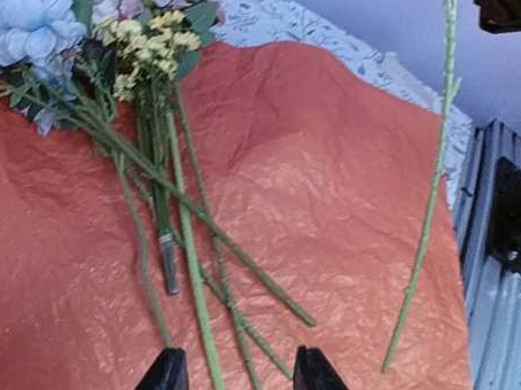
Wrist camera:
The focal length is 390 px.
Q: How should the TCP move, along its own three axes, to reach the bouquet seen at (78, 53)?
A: left 15.4 centimeters; up 3.8 centimeters; forward 28.8 centimeters
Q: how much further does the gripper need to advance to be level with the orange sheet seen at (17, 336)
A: 7.9 centimeters
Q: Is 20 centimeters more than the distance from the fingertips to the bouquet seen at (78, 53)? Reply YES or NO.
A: NO
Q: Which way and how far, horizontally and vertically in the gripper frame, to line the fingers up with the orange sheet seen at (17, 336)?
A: left 14.5 centimeters; down 10.3 centimeters
